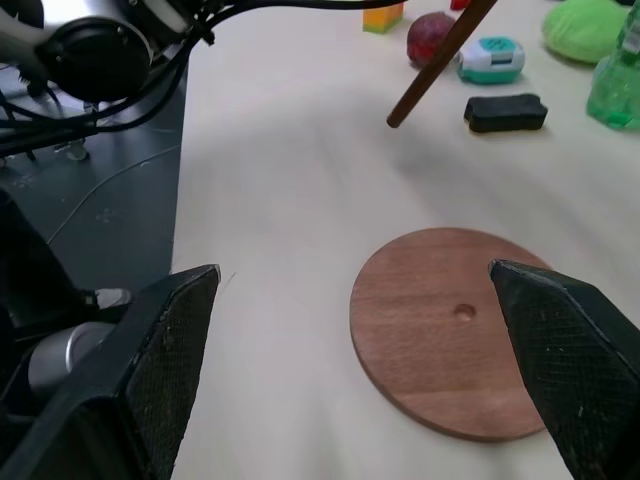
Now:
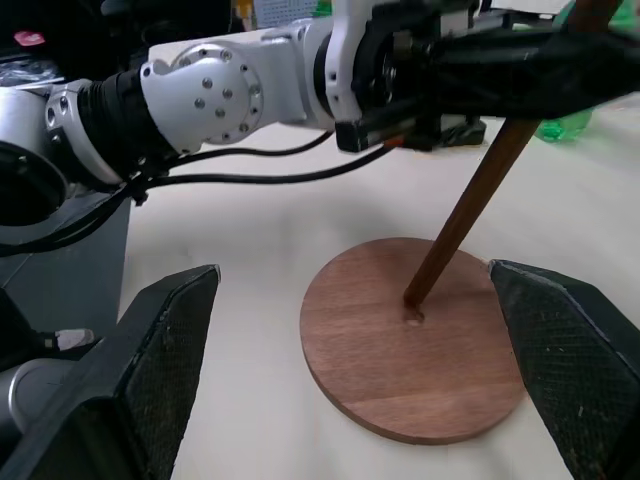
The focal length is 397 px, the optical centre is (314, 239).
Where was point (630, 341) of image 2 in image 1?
on the gripper
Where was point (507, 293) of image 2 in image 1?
on the gripper
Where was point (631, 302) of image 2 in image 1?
out of view
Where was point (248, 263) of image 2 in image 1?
[297, 245]
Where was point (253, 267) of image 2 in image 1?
[302, 250]
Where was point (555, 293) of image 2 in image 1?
on the gripper
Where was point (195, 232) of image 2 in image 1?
[244, 210]
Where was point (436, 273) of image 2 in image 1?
hidden
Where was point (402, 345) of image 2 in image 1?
[452, 340]
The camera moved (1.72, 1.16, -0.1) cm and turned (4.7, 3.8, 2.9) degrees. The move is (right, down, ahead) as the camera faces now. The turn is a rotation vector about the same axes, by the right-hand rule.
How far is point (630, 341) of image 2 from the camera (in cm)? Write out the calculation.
Match in image 1: it moves with the camera, so can't triangulate
Depth ≈ 6.3 cm
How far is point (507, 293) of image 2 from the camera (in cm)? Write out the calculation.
Match in image 1: it moves with the camera, so can't triangulate
Depth ≈ 9.5 cm
